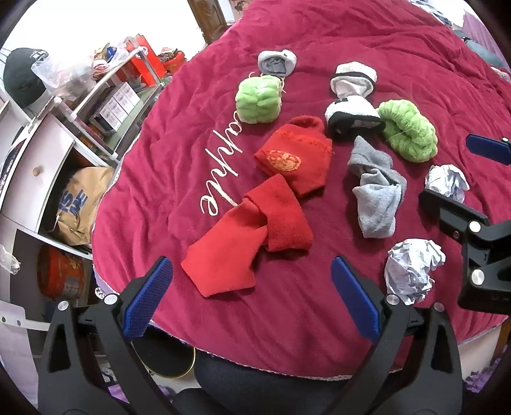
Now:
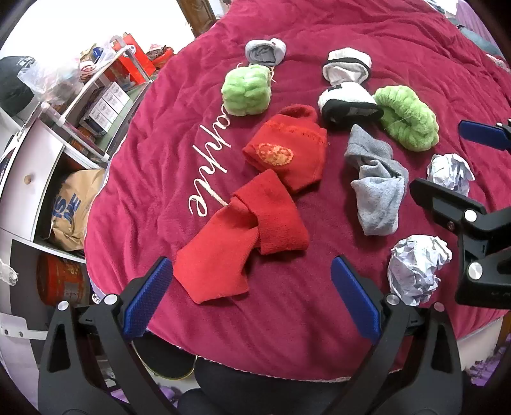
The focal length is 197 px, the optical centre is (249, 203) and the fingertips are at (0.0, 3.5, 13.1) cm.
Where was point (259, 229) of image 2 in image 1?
[268, 228]
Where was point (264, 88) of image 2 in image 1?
[275, 98]
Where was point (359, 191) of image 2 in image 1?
[360, 196]
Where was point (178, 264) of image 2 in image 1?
[188, 258]
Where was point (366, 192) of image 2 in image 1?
[366, 198]
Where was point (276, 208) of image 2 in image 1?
[284, 210]
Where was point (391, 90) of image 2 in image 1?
[393, 104]
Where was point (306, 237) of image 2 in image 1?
[310, 237]
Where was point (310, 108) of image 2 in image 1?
[318, 119]
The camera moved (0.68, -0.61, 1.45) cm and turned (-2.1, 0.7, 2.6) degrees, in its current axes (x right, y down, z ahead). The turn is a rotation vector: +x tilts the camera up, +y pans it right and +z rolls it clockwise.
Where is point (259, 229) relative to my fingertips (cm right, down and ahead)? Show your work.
In image 1: (268, 228)
Lens distortion: small
With the camera's turn undone = (268, 228) rotated by (2.1, -0.7, -2.6) degrees = (266, 220)
Shift in y = 220 − 229 = -9 px, too small to triangulate
Depth by eye ≈ 14.9 cm
Right of the camera = (x − centre x) × depth ÷ focal length = (259 − 249) × 14.9 ÷ 197 = 0.8 cm
Down from the camera = (y − centre y) × depth ÷ focal length = (229 − 203) × 14.9 ÷ 197 = 2.0 cm
From the fingertips = (right, down, depth) − fingertips = (0.8, 2.0, 14.9) − (0.0, 3.5, 13.1) = (0.8, -1.5, 1.8) cm
Between the fingers? no
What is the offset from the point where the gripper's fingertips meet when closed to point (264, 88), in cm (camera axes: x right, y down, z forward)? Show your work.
In image 1: (275, 98)
Lens distortion: too large to triangulate
Depth by eye ≈ 20.4 cm
Right of the camera ≈ 1.7 cm
Down from the camera ≈ -13.6 cm
From the fingertips = (right, down, depth) − fingertips = (1.7, -13.6, 20.4) − (0.0, 3.5, 13.1) = (1.7, -17.1, 7.3) cm
Between the fingers? no
